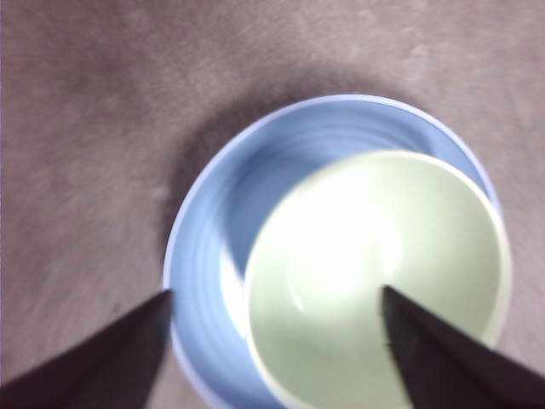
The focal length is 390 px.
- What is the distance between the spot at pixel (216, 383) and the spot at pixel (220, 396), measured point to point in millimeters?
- 7 mm
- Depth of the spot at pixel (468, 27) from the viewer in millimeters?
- 236 mm
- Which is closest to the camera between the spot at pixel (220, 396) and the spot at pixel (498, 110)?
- the spot at pixel (220, 396)
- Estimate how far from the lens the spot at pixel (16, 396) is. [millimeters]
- 69 mm
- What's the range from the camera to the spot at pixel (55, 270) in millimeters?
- 204 mm
